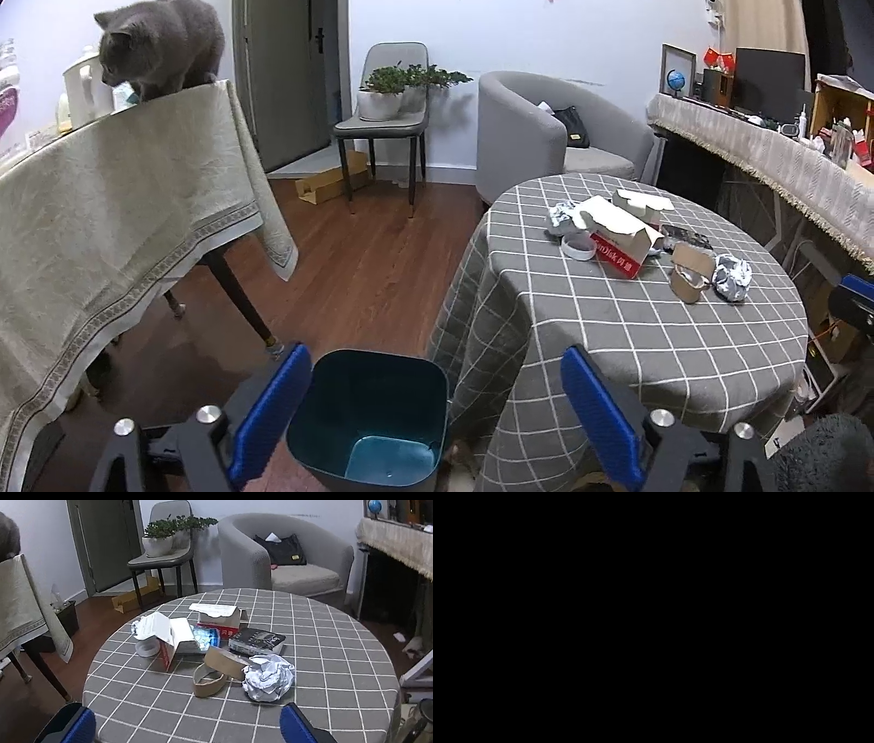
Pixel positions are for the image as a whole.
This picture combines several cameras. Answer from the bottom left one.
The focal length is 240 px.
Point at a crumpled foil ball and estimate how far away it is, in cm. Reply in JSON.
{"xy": [269, 678], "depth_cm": 24.3}
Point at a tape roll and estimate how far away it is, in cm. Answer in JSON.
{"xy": [147, 648], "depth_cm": 38.0}
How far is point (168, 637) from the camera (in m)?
0.322
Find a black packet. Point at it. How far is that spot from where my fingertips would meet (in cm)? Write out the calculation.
Where the fingertips would meet: pixel (189, 704), depth ≈ 12.9 cm
Black packet: pixel (258, 641), depth ≈ 33.2 cm
Ahead = object depth - fingertip depth = 33.2 - 12.9 = 20.3 cm
Right of the fingertips ≈ 10.1 cm
Down from the fingertips ≈ -3.2 cm
Straight-line distance = √(ahead² + right² + down²) = √(20.3² + 10.1² + (-3.2)²) = 22.9 cm
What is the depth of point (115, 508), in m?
2.455
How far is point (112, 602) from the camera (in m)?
2.233
